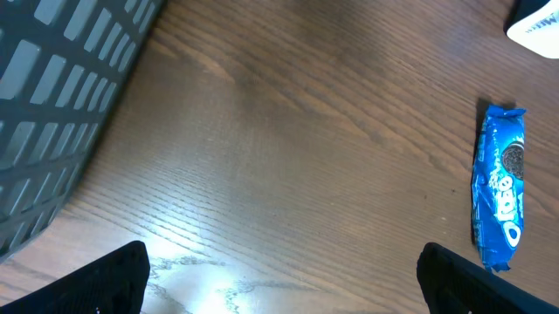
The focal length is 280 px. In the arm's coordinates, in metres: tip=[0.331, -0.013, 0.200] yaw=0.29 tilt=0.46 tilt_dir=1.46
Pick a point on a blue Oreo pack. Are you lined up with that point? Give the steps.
Blue Oreo pack: at (498, 177)
Going straight down, the gripper lands at: (242, 183)
Gap right in the picture ≈ 0.296 m
Gap up in the picture ≈ 0.006 m
Picture right, in the arm's axes = (cos(yaw), sin(yaw)) = (cos(0.29), sin(0.29)) = (0.958, 0.286)
Picture up, in the arm's axes = (-sin(yaw), cos(yaw)) = (-0.286, 0.958)
Move = gap right * picture right + gap up * picture up = 0.296 * (0.958, 0.286) + 0.006 * (-0.286, 0.958) = (0.282, 0.090) m
Goal = tip + move = (0.331, -0.013) + (0.282, 0.090) = (0.613, 0.077) m
Distance to move = sqrt(0.282^2 + 0.090^2) = 0.296 m
Lined up (within 0.02 m)? 0.296 >= 0.02, so no
